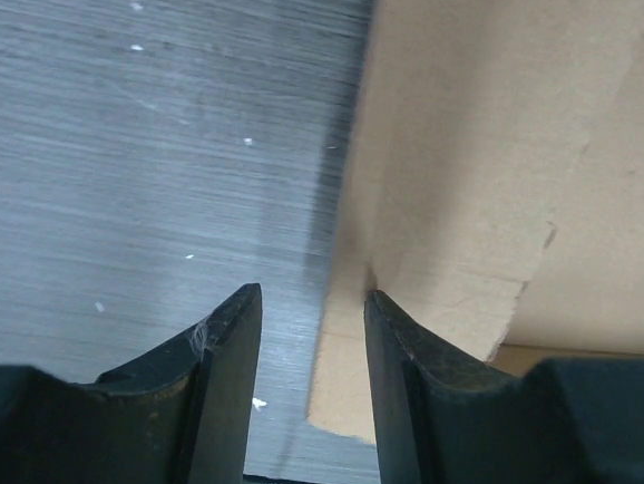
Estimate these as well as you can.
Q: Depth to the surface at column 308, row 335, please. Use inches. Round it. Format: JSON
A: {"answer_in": 10}
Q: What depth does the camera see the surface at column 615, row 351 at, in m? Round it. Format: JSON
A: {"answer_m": 0.26}
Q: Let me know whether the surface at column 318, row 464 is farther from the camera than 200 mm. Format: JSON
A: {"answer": true}
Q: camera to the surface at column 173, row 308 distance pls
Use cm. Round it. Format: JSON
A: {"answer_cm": 25}
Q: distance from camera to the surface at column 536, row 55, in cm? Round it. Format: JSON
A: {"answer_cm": 11}
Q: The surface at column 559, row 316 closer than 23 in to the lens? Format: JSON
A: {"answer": true}
